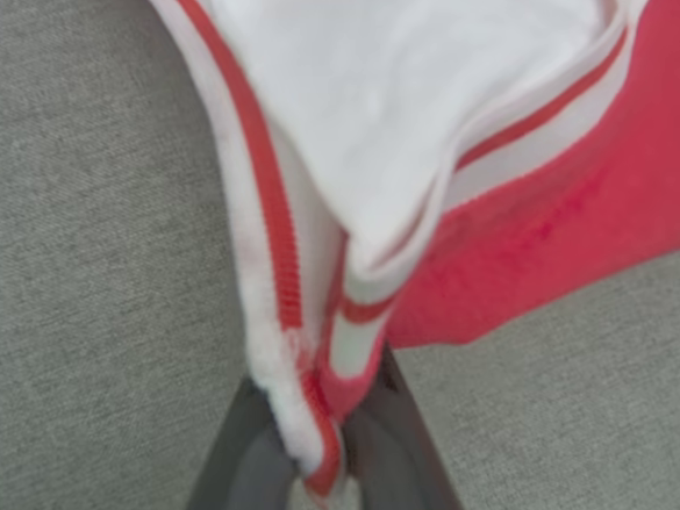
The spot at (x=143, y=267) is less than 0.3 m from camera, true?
Yep

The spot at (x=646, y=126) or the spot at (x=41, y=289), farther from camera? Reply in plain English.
Between the spot at (x=646, y=126) and the spot at (x=41, y=289), the greater distance from the camera belongs to the spot at (x=646, y=126).

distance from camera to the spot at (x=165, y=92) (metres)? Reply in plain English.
Looking through the camera, the spot at (x=165, y=92) is about 0.147 m away.

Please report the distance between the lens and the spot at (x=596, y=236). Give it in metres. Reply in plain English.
Along the camera's viewing axis, the spot at (x=596, y=236) is 0.168 m out.

